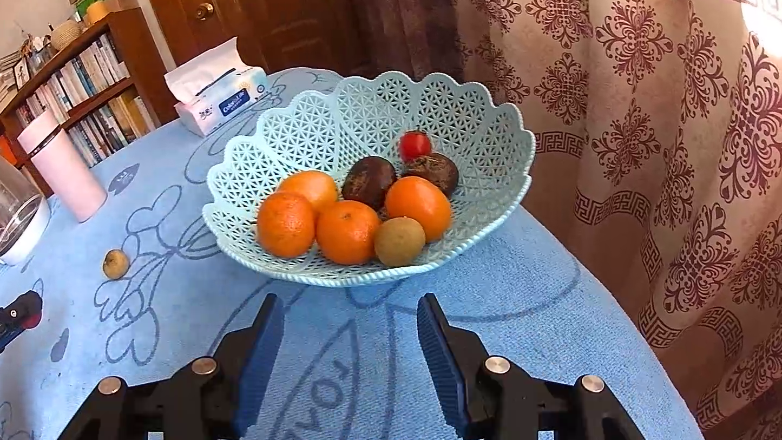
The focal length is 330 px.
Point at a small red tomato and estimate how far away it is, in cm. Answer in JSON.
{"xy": [415, 143], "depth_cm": 24.2}
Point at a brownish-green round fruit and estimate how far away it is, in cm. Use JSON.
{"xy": [400, 238], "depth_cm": 17.0}
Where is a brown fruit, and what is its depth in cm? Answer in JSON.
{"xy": [437, 168], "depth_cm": 21.6}
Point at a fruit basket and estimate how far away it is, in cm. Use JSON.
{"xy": [322, 131], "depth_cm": 28.7}
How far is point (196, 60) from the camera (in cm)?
40.0
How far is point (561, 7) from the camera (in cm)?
40.2
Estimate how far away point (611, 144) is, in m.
0.34
